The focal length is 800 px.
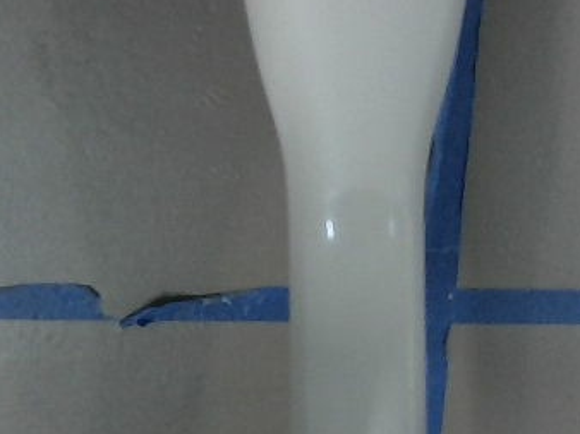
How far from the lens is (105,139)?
0.184 m

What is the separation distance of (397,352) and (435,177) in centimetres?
7.4

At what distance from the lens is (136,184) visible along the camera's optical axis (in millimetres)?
188

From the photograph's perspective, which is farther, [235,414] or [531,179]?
[235,414]

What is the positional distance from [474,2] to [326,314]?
0.088 meters

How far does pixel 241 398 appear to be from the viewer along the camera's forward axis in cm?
20.8

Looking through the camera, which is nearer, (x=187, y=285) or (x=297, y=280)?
(x=297, y=280)

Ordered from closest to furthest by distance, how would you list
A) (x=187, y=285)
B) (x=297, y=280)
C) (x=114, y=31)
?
(x=297, y=280) → (x=114, y=31) → (x=187, y=285)

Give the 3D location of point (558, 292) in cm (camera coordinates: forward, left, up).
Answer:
(19.8, -6.8, -1.9)

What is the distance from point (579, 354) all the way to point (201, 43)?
123 millimetres

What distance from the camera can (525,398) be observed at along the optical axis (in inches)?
8.23

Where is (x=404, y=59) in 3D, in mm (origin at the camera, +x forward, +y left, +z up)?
(124, -18, 25)

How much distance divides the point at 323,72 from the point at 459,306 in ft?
0.314

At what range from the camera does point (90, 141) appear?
18.4 cm

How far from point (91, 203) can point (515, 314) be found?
108 mm

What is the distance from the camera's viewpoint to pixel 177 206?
0.622ft

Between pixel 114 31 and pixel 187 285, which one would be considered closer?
pixel 114 31

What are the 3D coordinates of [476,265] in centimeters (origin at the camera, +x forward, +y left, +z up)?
(19.5, -4.6, -1.2)

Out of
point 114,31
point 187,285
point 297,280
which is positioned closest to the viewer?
point 297,280

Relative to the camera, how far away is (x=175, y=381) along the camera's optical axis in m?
0.206

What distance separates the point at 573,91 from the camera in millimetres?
180

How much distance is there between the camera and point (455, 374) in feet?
0.677
